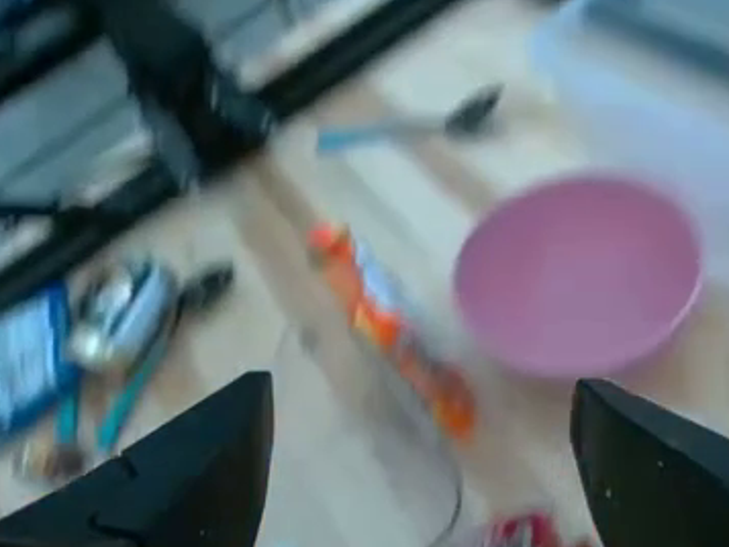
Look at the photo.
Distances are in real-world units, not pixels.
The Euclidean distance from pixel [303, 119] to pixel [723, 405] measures 0.519 m.
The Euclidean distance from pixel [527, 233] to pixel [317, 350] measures 0.189 m.
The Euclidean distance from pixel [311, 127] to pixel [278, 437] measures 0.368 m.
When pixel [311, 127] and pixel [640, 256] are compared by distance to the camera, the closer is pixel [640, 256].
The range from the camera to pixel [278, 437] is 0.496 m.
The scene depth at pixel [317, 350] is 0.535 m.
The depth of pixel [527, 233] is 0.464 m.
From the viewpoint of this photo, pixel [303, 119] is 0.748 m away.
